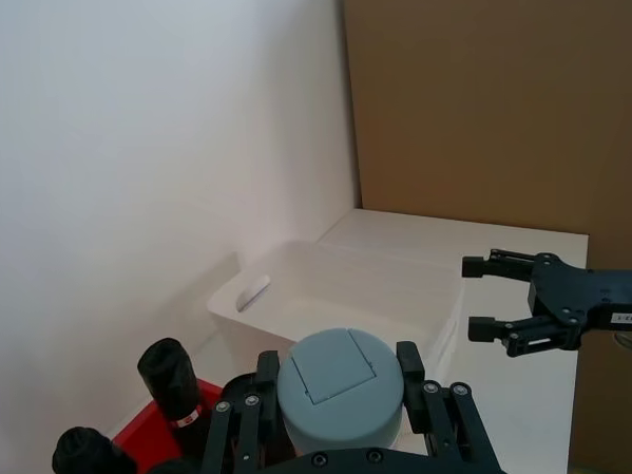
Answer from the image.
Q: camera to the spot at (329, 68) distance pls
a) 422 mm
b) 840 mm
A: b) 840 mm
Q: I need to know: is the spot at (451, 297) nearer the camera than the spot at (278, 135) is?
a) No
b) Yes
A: b) Yes
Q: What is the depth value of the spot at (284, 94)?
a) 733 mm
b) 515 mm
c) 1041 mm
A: a) 733 mm
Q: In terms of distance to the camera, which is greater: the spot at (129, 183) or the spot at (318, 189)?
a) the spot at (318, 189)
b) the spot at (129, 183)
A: a) the spot at (318, 189)
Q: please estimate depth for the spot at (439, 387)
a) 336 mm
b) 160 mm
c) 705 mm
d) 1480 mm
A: b) 160 mm
